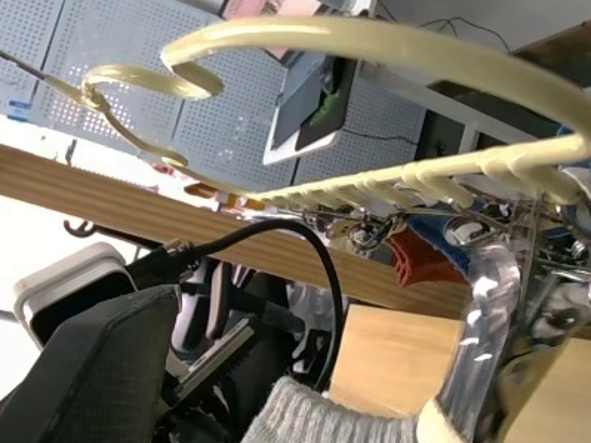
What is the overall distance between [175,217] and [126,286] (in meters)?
0.321

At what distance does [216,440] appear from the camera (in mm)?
193

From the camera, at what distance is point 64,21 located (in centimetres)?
159.7

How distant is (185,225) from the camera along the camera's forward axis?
1.810 ft

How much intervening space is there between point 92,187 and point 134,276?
0.319 m

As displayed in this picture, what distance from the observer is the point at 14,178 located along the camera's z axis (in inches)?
20.40

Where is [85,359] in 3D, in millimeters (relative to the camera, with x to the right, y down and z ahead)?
(-26, 17, 72)

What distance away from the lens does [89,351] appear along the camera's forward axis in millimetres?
73

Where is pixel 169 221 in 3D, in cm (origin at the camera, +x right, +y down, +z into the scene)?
(-11.7, 0.0, 54.8)

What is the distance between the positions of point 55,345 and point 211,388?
0.162 metres

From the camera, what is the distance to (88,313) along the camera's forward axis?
0.086 metres

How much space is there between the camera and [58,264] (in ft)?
0.789

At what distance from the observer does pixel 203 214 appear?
556 mm
